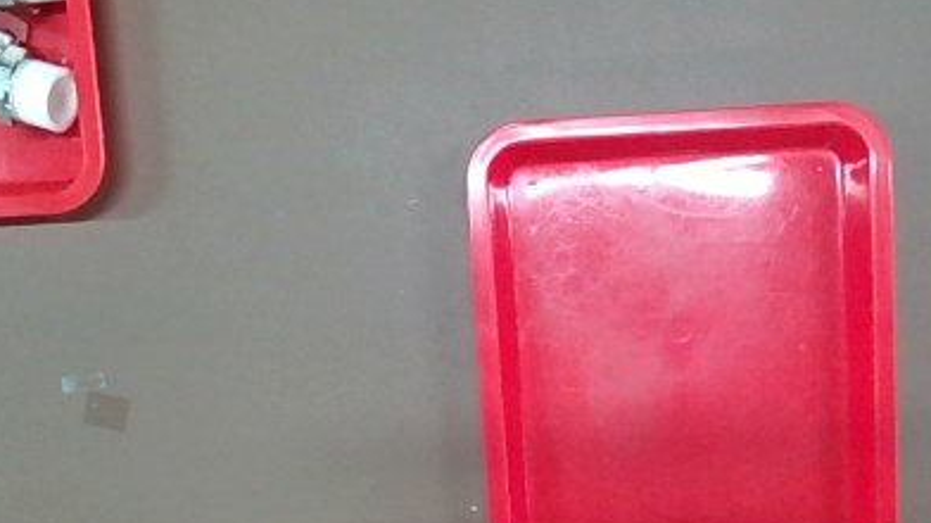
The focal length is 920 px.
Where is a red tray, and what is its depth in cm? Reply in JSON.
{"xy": [685, 269], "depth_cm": 60.5}
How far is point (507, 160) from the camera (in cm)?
58.2
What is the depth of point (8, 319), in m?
0.626
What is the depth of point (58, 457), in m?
0.637
